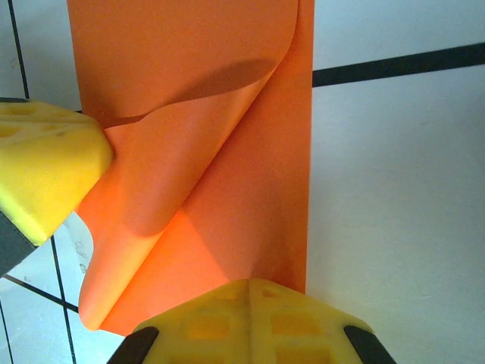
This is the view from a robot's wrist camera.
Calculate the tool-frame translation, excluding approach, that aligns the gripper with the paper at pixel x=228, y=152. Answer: Left 0.6 centimetres, up 4.2 centimetres.
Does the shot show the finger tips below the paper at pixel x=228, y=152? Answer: Yes.
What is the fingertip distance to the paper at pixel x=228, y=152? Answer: 4.5 centimetres.
